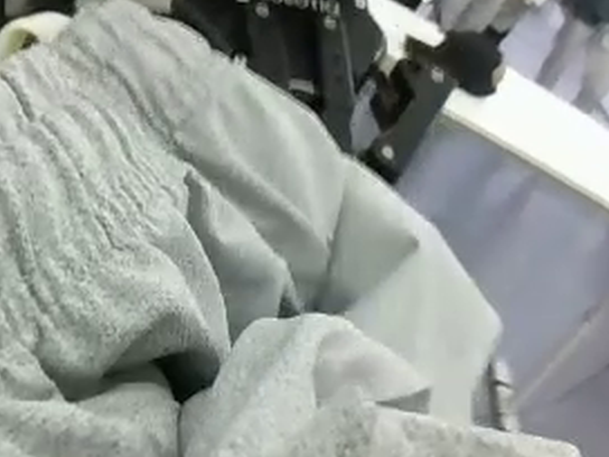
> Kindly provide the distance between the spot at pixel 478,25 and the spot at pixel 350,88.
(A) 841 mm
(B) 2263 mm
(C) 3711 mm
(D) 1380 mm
(C)
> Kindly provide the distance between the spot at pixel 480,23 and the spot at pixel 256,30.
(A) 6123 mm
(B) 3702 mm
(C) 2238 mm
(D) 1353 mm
(B)
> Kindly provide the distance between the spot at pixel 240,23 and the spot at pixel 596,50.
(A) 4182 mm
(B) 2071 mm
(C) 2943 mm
(A)
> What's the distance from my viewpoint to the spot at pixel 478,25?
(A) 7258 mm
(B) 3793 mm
(B)
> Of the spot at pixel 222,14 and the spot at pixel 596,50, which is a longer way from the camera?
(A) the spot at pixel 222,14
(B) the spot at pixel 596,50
(B)
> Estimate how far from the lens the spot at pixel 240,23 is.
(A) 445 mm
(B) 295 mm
(B)
